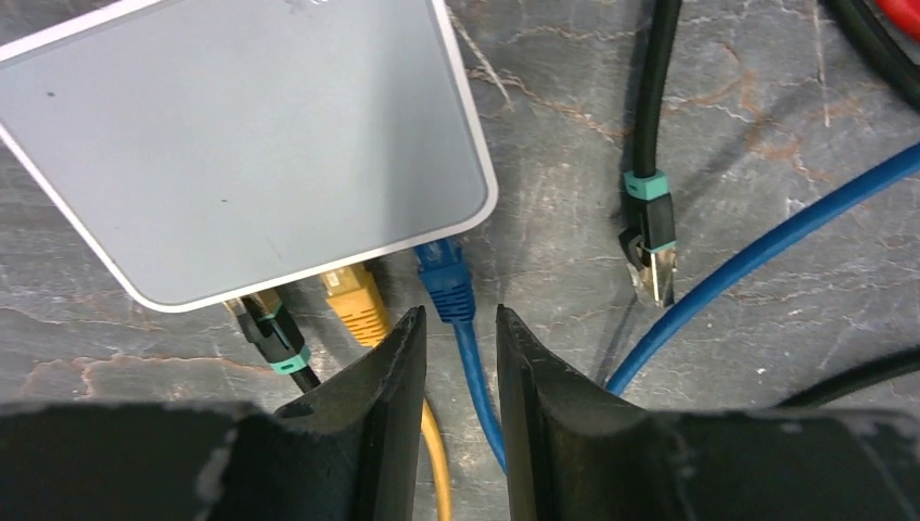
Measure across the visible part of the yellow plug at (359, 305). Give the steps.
Actual size: about 1.4 cm
Endpoints: (337, 314), (380, 298)
Size in pixels = sqrt((380 - 337)^2 + (314 - 298)^2) = 46 px
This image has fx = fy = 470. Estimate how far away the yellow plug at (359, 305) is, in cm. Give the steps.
Distance from the camera = focal length * actual size / size in pixels = 470 * 1.4 / 46 = 14.3 cm
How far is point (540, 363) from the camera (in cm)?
9.9
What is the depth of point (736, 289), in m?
0.158
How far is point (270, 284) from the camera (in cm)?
13.7
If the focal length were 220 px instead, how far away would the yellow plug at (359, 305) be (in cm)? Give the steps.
Distance from the camera = focal length * actual size / size in pixels = 220 * 1.4 / 46 = 6.7 cm
